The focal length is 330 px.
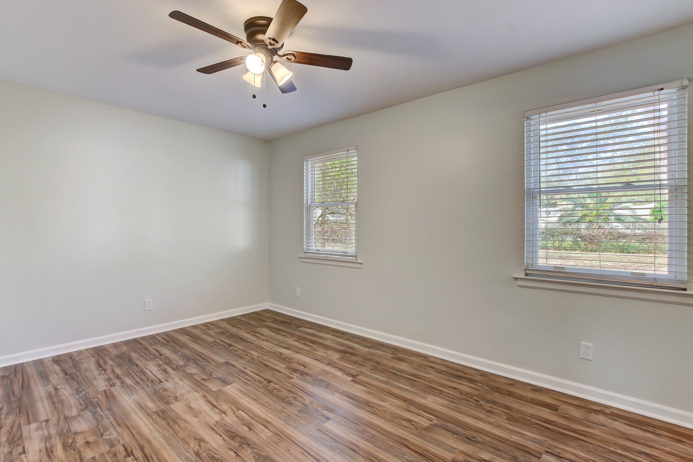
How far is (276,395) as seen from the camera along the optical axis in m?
2.40

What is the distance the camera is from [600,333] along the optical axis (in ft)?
7.63

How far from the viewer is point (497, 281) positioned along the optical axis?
2775 mm

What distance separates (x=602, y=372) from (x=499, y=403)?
76cm

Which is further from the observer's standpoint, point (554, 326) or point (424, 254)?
point (424, 254)

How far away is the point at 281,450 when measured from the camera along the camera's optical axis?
181 centimetres

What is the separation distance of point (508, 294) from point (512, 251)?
0.35m

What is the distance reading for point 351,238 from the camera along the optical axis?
12.9ft

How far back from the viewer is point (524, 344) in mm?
2637

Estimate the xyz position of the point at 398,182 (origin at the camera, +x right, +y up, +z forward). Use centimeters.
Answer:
(54, 50, 342)

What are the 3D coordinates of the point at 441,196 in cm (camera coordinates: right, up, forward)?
(90, 33, 310)

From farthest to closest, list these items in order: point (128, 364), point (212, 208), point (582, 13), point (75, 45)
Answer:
point (212, 208) → point (128, 364) → point (75, 45) → point (582, 13)

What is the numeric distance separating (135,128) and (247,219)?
5.61 feet

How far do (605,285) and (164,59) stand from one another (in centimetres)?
359

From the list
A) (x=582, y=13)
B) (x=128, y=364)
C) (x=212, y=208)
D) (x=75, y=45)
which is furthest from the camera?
(x=212, y=208)

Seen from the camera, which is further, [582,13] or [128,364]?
[128,364]

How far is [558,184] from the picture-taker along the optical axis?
2500 millimetres

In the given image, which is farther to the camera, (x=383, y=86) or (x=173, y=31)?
(x=383, y=86)

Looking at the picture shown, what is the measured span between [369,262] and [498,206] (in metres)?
1.47

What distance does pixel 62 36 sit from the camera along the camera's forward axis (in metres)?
2.19

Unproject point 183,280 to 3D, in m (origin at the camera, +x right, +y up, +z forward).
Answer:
(-2.00, -0.61, 4.05)

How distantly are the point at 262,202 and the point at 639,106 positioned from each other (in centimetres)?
420

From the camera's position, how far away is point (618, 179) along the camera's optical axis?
7.45 feet
